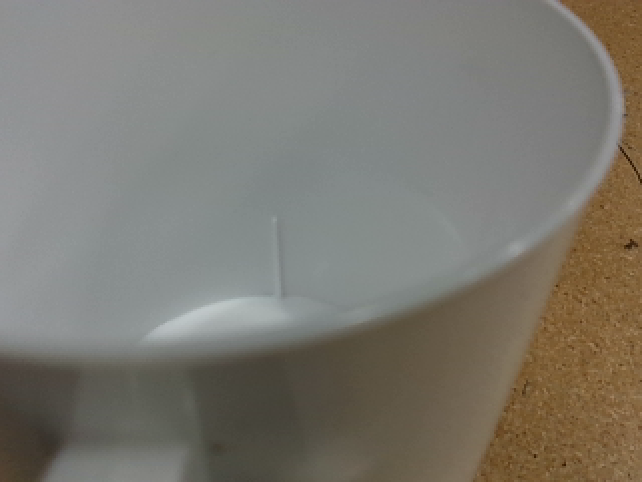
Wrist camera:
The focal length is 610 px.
What's the camera's distance to point column 602, row 386? Tell me briefly.
=> Somewhere near 0.244 meters.
What's the camera's distance to point column 540, row 342? Tell me briefly.
=> Somewhere near 0.259 meters.
What's the camera's distance to point column 572, row 352? Tell me briefly.
=> Somewhere near 0.255 meters.
What's the camera's distance to point column 624, row 250? Tell me briefly.
=> Somewhere near 0.299 meters.
What's the camera's distance to point column 576, row 318? Tell me briefly.
=> Somewhere near 0.268 meters.
What's the camera's distance to point column 560, row 428? Tell me briefly.
=> Somewhere near 0.231 meters.
From this vantage point, how far off is point column 596, row 330? Answer in a sentence.
=> That's 0.264 meters.
How far is it from point column 624, row 250 over to point column 596, row 330? Tell me briefly.
=> Just about 0.056 meters.
